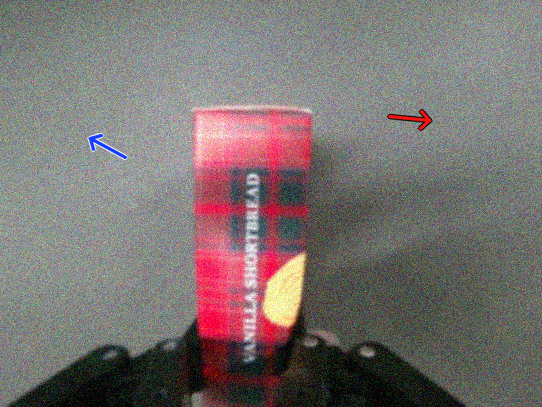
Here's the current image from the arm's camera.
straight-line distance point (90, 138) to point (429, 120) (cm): 22
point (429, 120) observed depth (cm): 21
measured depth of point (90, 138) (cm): 22
